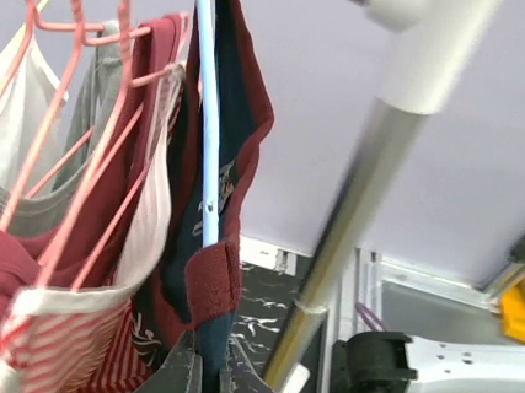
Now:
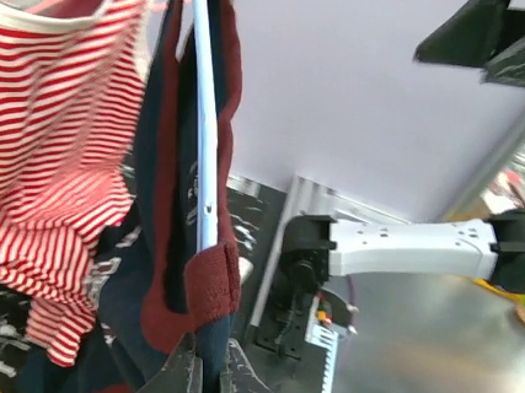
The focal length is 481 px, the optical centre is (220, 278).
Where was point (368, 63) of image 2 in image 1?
[421, 133]
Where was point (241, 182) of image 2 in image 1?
[279, 256]
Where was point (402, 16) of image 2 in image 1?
[463, 86]
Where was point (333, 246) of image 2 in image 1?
[413, 375]
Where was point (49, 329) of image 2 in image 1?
out of view
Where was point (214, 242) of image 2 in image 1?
moved
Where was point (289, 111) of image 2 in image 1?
[330, 181]
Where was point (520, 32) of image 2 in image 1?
out of view
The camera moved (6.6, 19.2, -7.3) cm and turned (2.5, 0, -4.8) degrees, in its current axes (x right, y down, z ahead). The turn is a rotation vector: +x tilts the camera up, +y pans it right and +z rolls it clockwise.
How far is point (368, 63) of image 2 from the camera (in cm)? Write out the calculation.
In image 1: (421, 133)
Lens distortion: small
Without the rotation = (421, 133) rotated by (-2.5, 0, 4.8) degrees = (429, 173)
Parallax in y = 173 - 63 = 110 px
Pixels from centre = 173 - 278 = -105 px
Depth = (focal length × move down - pixels from centre × move ahead) / parallax = (481 × 19.2 - (-105) × (-7.3)) / 110 = (9235.2 - 766.5) / 110 = 8468.7 / 110 = 77.0 cm
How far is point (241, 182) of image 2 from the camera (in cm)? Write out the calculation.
In image 1: (279, 256)
Lens distortion: small
Without the rotation = (279, 256) rotated by (-2.5, 0, 4.8) degrees = (280, 282)
Parallax in y = 282 - 182 = 100 px
Pixels from centre = 282 - 278 = 4 px
Depth = (focal length × move down - pixels from centre × move ahead) / parallax = (481 × 19.2 - 4 × (-7.3)) / 100 = (9235.2 - (-29.2)) / 100 = 9264.4 / 100 = 92.6 cm
